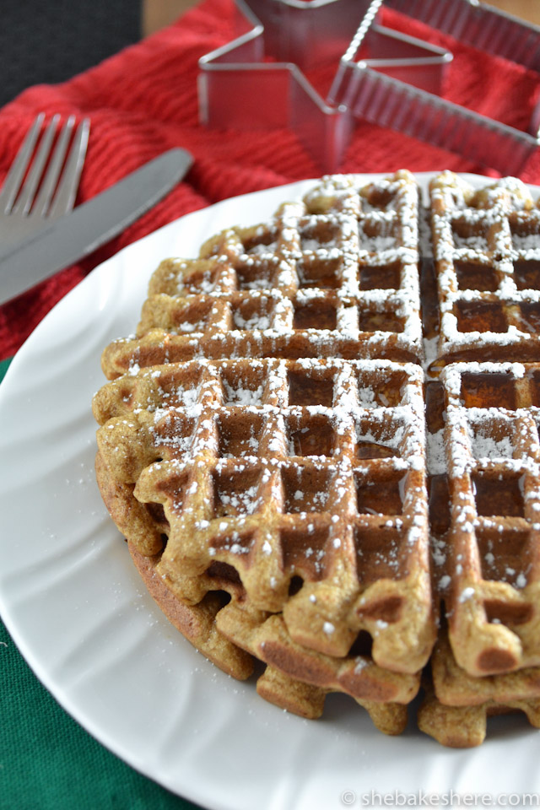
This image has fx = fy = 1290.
The scene depth at the golden brown waffle at pixel (281, 491) is 32.3 cm.
The spot at (132, 622) and the golden brown waffle at pixel (281, 491) are 5.1 cm apart.
As far as I can tell, the spot at (133, 61) is 52.3 cm from the camera.
The depth of the spot at (459, 161) is 47.8 cm.
The range from the camera to the fork tine at pixel (72, 172) is 47.5 cm.
The camera sees the spot at (56, 264) at a depth of 43.3 cm.
From the viewpoint of this photo, the spot at (132, 622) is 33.0 cm away.
The distance separating the fork tine at pixel (72, 172) and the spot at (133, 61) is roughly 7.4 cm.
